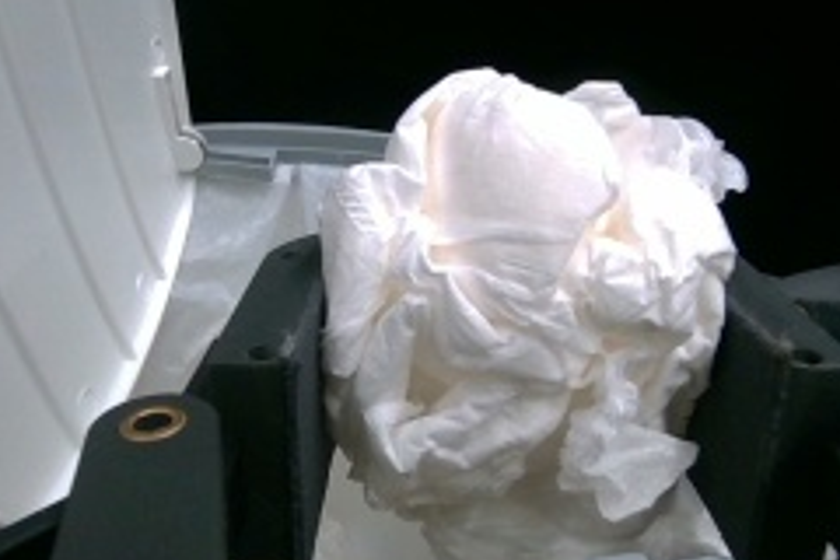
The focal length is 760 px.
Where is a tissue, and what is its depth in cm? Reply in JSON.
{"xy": [530, 250], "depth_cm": 8.6}
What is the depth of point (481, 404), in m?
0.085
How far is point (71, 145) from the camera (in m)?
0.187
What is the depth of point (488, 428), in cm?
8.5
